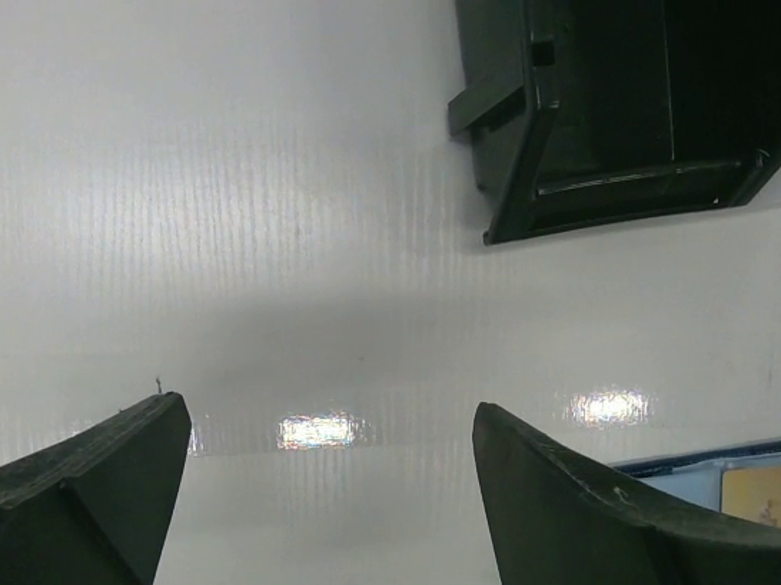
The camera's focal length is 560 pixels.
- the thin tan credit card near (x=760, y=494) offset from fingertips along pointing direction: 4.0 centimetres
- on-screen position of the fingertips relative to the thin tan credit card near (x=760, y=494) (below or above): Above
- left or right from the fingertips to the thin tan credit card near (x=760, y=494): Right
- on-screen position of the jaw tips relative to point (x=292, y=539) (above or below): Above
